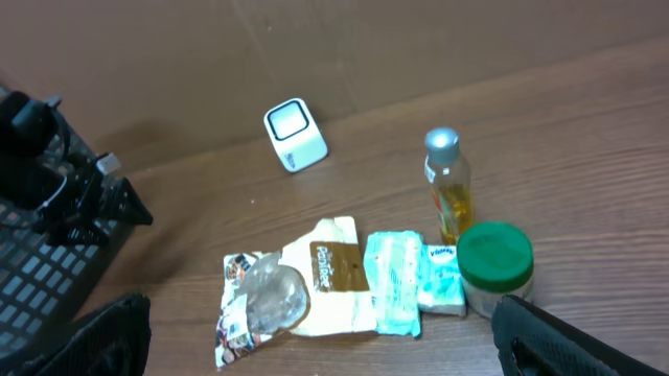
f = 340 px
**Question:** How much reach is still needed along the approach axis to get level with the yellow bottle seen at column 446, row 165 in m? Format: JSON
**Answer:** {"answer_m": 0.239}

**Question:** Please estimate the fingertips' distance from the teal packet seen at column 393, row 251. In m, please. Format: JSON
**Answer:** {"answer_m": 0.331}

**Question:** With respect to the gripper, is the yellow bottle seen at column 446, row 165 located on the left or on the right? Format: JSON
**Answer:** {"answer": "right"}

